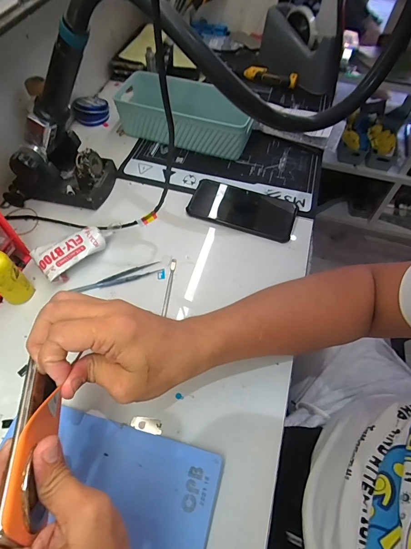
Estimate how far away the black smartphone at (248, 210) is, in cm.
50.7
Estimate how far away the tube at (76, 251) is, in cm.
44.8
